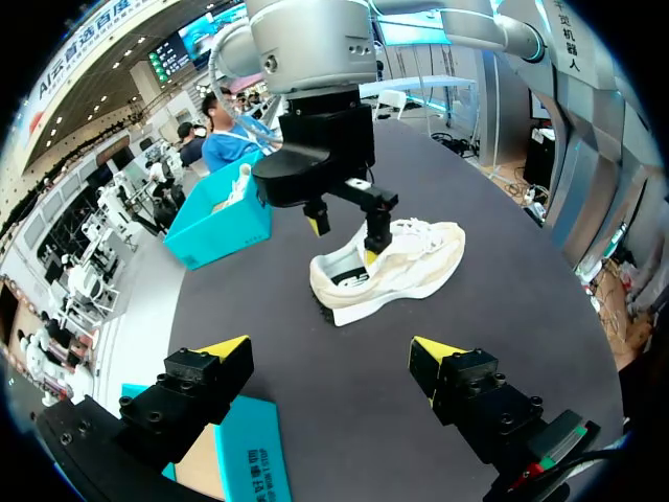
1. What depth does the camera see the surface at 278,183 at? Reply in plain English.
Measured from the camera, the surface at 278,183 is 15.2 cm away.
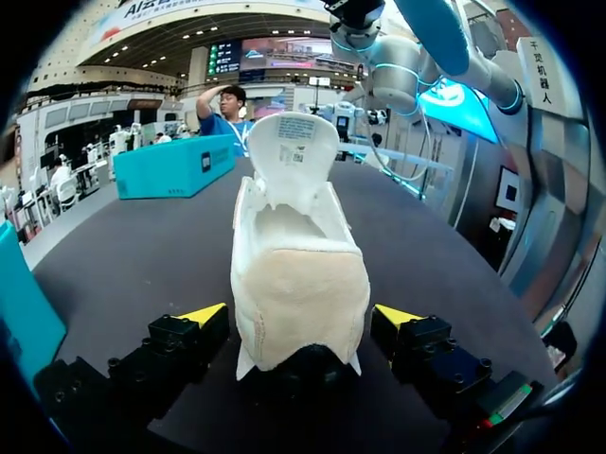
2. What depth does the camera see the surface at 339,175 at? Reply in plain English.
Measured from the camera, the surface at 339,175 is 70.0 cm away.
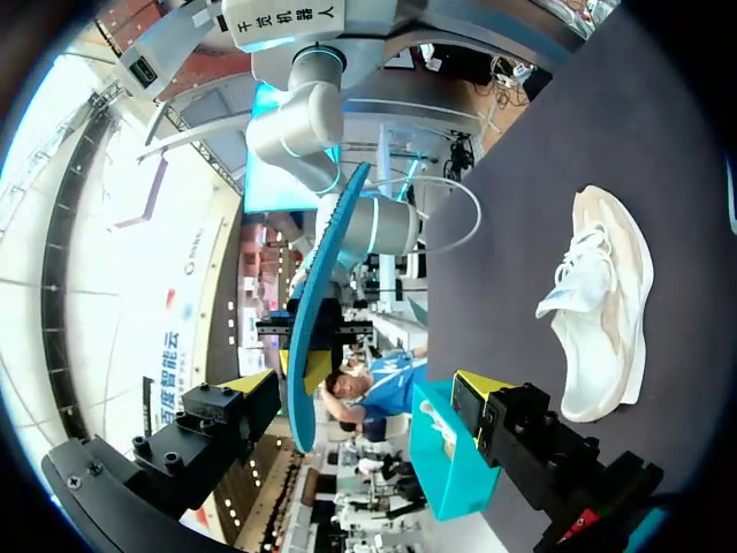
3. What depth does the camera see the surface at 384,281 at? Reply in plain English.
Measured from the camera, the surface at 384,281 is 240.2 cm away.
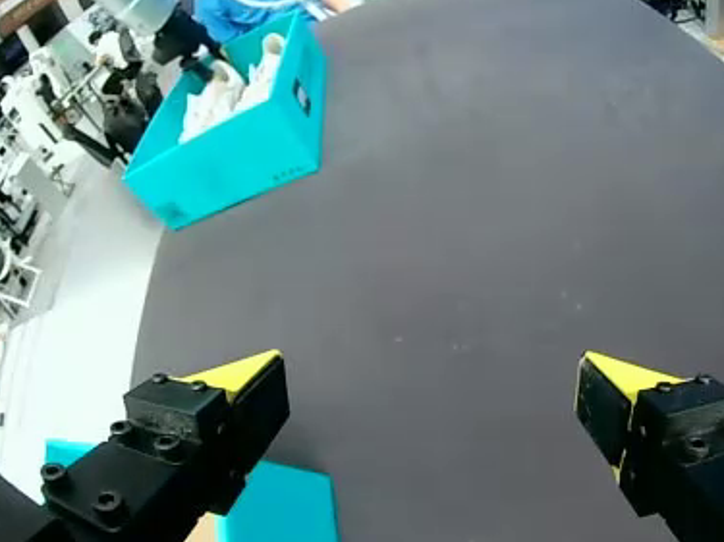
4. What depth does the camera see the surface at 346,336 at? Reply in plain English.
Measured from the camera, the surface at 346,336 is 41.9 cm away.
